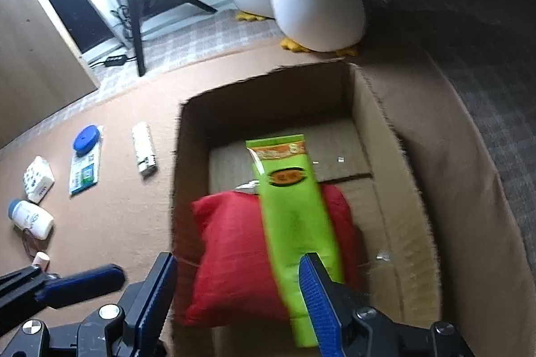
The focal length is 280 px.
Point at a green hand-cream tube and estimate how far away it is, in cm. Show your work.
Position in the image: (296, 231)
Endpoints: (267, 246), (335, 233)
Apparent size = sqrt((335 - 267)^2 + (246 - 233)^2) = 69 px
Real size ≈ 4.5 cm
Depth = focal length * real size / apparent size = 280 * 4.5 / 69 = 18.3 cm
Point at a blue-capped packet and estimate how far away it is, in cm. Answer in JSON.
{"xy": [85, 159], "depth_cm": 37.2}
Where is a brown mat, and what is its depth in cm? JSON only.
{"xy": [128, 217], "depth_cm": 30.5}
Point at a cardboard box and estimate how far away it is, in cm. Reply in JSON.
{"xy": [384, 128], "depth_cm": 18.9}
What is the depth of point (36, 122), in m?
0.533
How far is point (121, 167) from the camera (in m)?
0.346
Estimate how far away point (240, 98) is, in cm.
26.4
